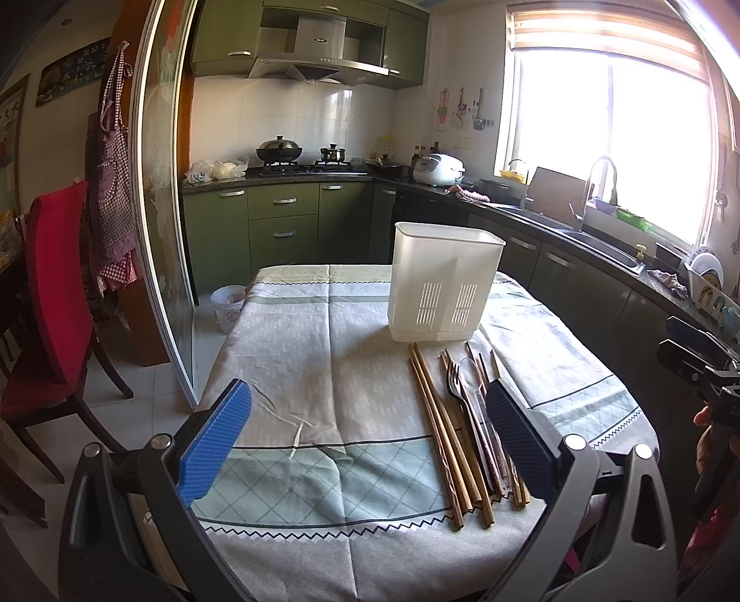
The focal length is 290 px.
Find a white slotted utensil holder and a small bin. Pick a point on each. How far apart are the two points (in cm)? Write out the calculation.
White slotted utensil holder: at (444, 285), depth ≈ 35.9 cm
Small bin: at (227, 305), depth ≈ 140.0 cm
Gap in the image plane ≈ 85.3 cm
Depth gap = 140.0 − 35.9 = 104.1 cm
Total distance = √(gap in the image plane² + depth gap²) = √(85.3² + 104.1²) = 134.6 cm
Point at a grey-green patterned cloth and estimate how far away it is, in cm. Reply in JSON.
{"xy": [323, 370], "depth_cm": 34.1}
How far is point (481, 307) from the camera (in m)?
0.389
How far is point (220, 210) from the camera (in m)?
1.472
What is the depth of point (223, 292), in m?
1.513
